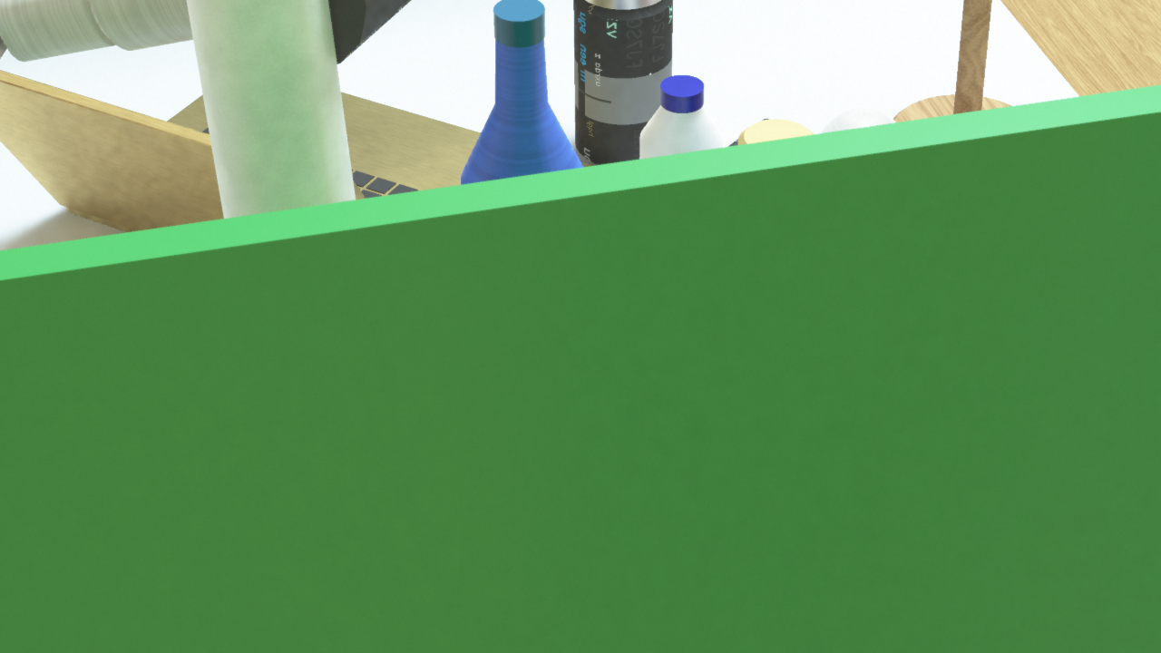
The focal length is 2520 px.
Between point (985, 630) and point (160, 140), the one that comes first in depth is point (985, 630).
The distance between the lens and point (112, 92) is 1.98 metres.
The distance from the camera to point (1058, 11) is 3.96 metres.
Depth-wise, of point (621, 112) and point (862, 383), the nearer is point (862, 383).
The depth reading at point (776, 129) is 1.67 metres.
